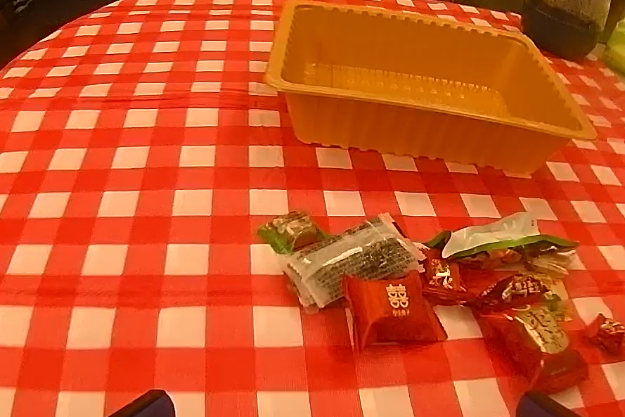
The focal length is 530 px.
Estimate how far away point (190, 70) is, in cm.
49.5
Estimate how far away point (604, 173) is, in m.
0.48
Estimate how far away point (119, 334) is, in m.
0.28
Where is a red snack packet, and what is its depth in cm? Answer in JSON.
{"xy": [389, 309], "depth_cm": 28.6}
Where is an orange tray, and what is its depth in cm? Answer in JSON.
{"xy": [408, 84], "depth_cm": 52.8}
